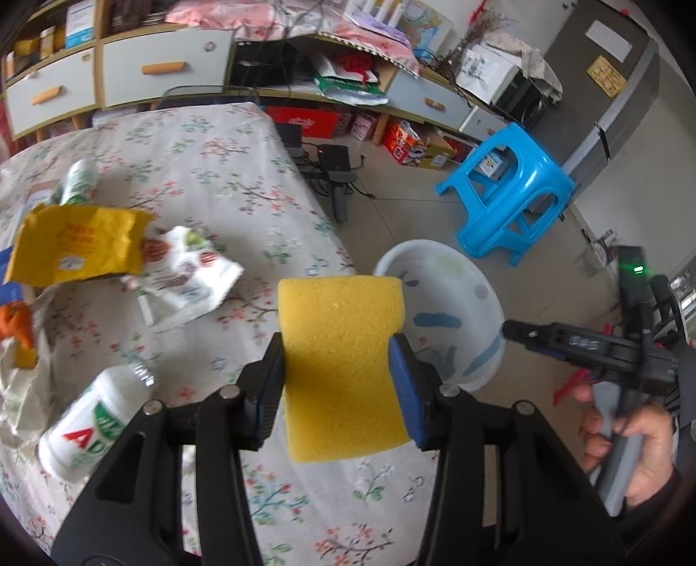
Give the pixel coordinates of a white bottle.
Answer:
(93, 428)

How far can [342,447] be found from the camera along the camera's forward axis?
0.104 m

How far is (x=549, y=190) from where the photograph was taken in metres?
0.652

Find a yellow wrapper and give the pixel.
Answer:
[75, 248]

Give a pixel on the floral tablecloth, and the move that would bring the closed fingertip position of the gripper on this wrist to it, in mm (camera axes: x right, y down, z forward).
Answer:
(226, 165), offset (-120, -152, 126)

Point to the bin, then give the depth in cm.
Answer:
(486, 304), 31.6 cm

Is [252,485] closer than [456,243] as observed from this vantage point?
Yes

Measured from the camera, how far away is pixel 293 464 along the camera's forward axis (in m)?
0.139

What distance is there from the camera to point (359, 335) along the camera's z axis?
115mm

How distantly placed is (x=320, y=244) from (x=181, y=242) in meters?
0.122

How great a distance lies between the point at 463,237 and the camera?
34.79 inches

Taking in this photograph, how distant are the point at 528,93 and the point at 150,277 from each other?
61.10 inches

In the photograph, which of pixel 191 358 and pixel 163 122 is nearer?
pixel 191 358

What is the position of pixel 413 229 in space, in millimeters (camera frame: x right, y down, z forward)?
(241, -143, 829)

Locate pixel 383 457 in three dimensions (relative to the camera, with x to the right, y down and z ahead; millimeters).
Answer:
(32, 131, 156)

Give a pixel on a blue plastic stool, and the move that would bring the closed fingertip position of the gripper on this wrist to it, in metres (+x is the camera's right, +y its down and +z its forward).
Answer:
[506,191], offset (0.556, -0.304, 0.593)

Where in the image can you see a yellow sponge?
(342, 365)

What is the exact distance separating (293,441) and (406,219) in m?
0.821

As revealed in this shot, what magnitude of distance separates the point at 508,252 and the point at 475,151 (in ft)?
1.518

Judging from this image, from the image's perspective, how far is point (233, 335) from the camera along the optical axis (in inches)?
6.84

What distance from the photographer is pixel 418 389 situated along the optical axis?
0.077m

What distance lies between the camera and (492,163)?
4.559 ft

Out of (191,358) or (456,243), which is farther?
(456,243)
